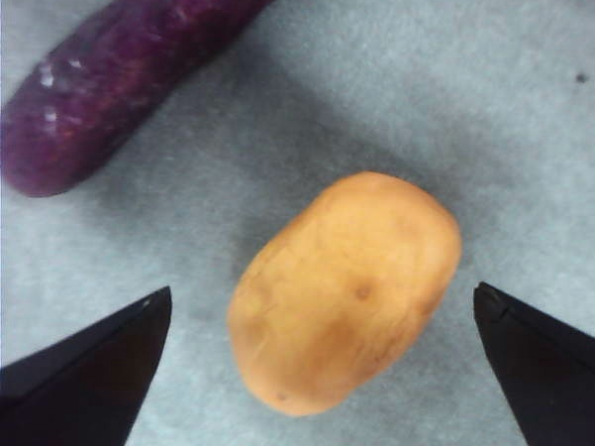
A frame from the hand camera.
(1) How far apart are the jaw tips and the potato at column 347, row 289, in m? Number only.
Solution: 0.007
